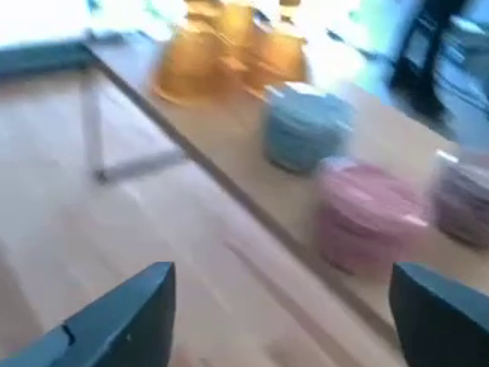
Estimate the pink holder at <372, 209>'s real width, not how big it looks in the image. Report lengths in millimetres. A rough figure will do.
about 55 millimetres
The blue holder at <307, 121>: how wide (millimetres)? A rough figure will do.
about 56 millimetres
